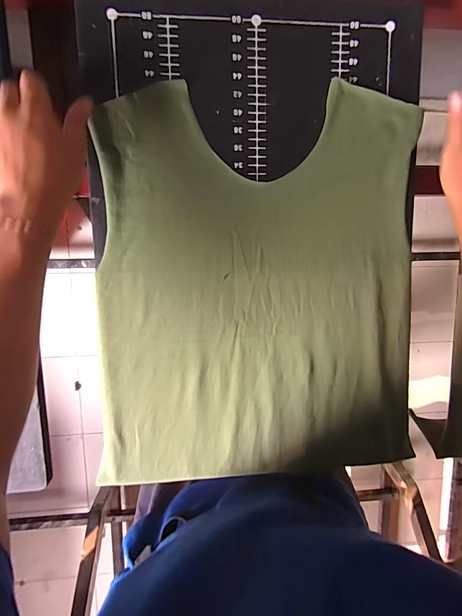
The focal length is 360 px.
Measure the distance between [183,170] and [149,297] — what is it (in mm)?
161

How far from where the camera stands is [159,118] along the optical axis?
395 millimetres

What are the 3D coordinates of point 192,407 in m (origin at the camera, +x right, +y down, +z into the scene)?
(-0.049, 0.128, 0.487)

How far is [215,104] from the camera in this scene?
1.282 feet

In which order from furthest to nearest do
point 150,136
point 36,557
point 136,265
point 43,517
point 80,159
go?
1. point 36,557
2. point 43,517
3. point 136,265
4. point 150,136
5. point 80,159

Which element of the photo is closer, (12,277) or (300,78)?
(12,277)

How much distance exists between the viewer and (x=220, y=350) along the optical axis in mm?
470

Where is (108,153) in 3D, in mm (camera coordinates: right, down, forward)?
(-139, -178, 400)

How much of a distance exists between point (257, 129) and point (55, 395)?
1.403 meters

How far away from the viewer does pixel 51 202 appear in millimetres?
331

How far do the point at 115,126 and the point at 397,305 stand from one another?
0.412 m

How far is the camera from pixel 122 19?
1.210ft

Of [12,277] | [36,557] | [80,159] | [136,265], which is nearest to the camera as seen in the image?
[12,277]

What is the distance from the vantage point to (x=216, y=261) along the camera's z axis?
0.437 metres

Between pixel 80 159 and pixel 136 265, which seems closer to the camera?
pixel 80 159

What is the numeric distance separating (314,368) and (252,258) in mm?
168

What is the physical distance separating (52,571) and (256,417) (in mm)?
1882

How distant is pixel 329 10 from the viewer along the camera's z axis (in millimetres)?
371

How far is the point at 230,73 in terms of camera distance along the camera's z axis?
38.5 centimetres

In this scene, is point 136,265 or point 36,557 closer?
point 136,265

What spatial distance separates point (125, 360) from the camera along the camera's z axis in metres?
0.469

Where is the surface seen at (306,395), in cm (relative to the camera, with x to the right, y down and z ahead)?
(10.2, 11.5, 48.3)

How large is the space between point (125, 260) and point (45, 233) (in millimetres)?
116
